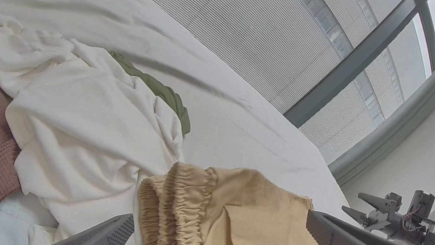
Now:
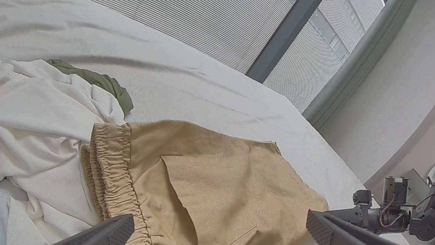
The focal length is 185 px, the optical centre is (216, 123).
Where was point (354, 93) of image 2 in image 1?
[384, 158]
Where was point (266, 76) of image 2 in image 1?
[302, 123]
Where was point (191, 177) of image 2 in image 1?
[250, 235]
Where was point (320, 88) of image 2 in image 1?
[352, 146]
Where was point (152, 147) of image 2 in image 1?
[227, 200]
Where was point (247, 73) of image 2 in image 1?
[285, 115]
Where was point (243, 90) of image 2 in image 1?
[284, 134]
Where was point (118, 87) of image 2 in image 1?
[180, 106]
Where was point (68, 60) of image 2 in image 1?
[130, 57]
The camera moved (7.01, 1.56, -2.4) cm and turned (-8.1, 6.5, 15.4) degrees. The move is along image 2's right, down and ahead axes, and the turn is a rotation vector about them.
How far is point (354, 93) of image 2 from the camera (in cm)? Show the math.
Same point in image 1: (384, 158)
Lens distortion: too large to triangulate
Depth ≈ 169.2 cm
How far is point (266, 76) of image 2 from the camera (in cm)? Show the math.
Same point in image 1: (302, 123)
Lens distortion: too large to triangulate
Depth ≈ 142.6 cm
